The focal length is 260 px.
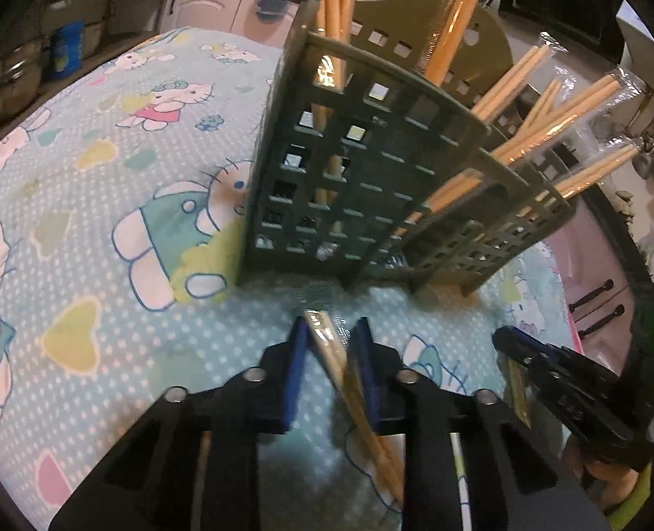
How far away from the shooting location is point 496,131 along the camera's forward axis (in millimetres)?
104

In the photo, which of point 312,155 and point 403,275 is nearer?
point 312,155

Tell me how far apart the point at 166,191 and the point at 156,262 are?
0.047 meters

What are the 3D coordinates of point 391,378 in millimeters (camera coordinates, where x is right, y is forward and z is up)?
(21, 78, -37)

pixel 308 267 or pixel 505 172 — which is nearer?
pixel 505 172

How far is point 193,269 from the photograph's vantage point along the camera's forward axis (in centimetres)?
11.2

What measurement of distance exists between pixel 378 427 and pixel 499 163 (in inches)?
3.93

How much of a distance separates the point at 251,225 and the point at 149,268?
0.183 feet

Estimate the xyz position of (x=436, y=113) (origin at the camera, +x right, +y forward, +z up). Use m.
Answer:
(0.032, 0.063, 0.044)

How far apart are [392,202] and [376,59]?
0.183 feet

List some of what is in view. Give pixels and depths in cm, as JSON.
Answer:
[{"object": "dark green lattice utensil holder", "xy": [352, 184], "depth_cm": 8.6}]

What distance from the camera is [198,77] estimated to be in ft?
0.714

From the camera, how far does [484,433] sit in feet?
0.166

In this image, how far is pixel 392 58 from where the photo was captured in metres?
0.099

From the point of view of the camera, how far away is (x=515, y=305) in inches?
8.26

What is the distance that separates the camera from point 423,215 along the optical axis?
0.348 feet

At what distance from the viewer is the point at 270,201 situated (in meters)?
0.088
